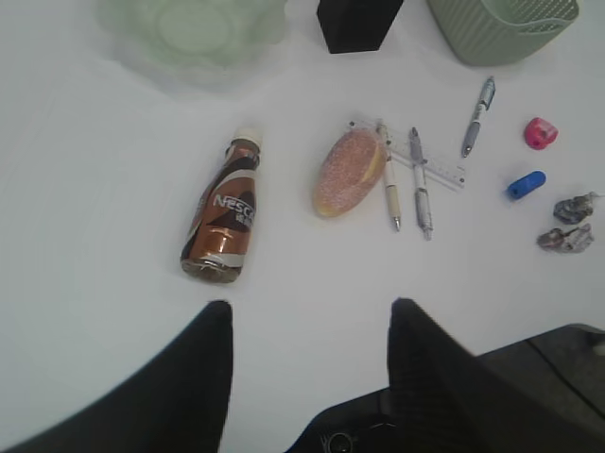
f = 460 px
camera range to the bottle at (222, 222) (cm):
42.7
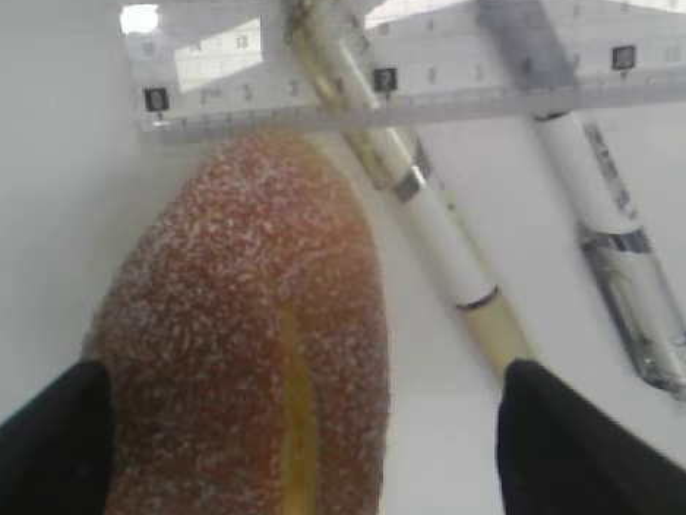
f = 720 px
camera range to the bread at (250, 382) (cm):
11.3
